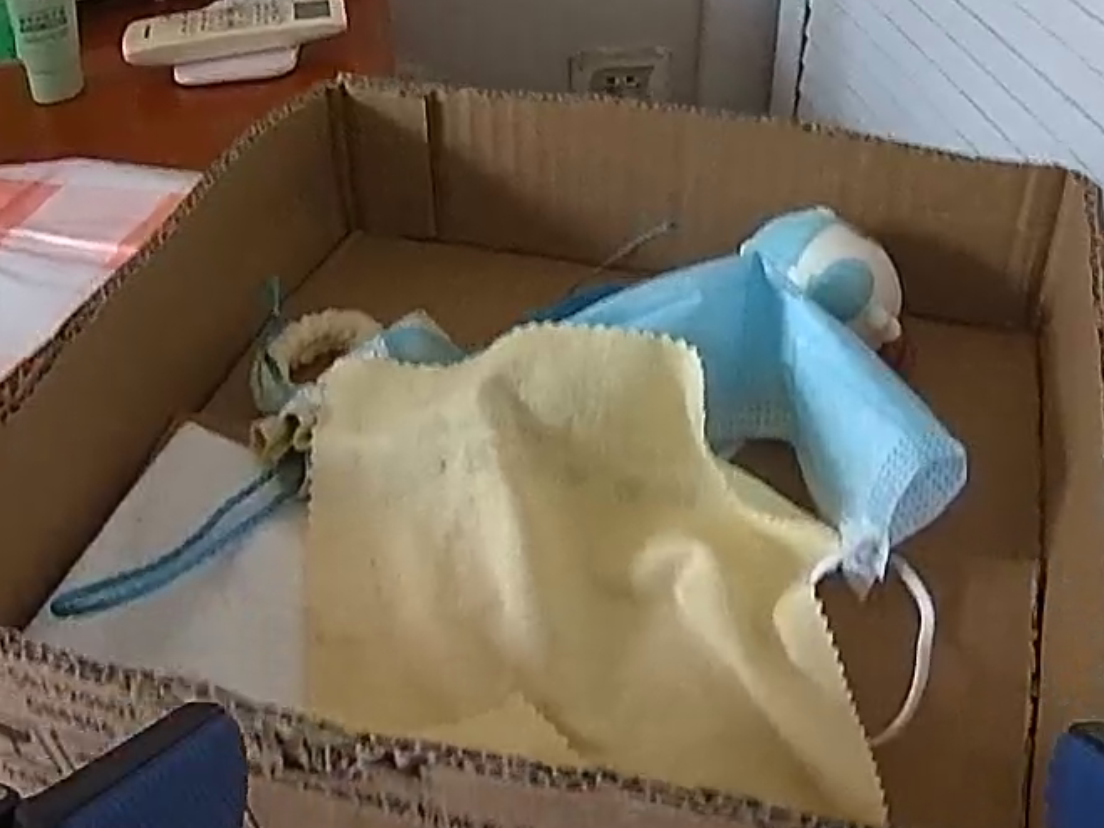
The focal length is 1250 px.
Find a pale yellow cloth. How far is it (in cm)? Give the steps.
Pixel: (562, 527)
Opposite edges: (310, 496), (811, 588)
Apparent size = sqrt((811 - 310)^2 + (588 - 496)^2) = 509 px
Real size: about 12.2 cm
Depth = focal length * real size / apparent size = 1250 * 12.2 / 509 = 30.0 cm
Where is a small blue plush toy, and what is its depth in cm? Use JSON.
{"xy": [838, 267], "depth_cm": 34.8}
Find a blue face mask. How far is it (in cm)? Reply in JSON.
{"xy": [813, 376], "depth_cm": 31.3}
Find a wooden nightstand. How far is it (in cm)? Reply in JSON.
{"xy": [22, 138], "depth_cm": 63.6}
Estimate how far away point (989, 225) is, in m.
0.381
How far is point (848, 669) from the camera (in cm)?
28.7
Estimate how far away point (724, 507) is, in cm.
30.6
